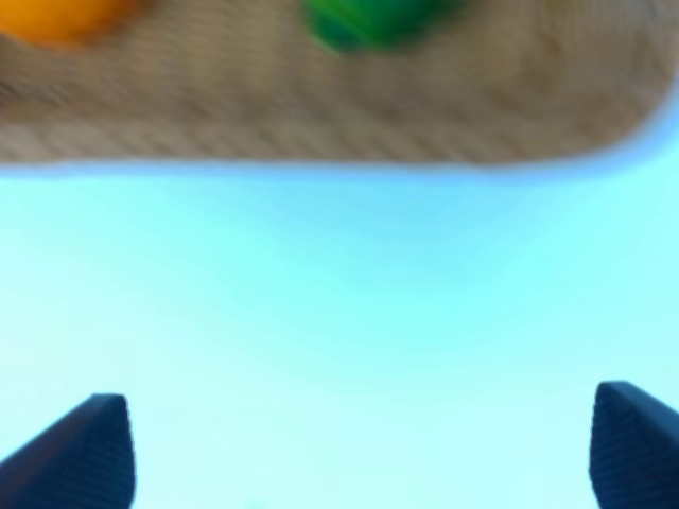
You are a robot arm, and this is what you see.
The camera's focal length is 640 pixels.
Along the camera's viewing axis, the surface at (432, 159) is 23.0cm out.
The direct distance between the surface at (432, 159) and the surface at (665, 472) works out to 15.2cm.
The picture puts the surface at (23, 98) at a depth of 28.1cm.
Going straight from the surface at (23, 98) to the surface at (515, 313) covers 23.3cm.
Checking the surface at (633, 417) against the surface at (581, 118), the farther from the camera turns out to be the surface at (581, 118).
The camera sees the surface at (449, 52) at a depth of 26.7cm.
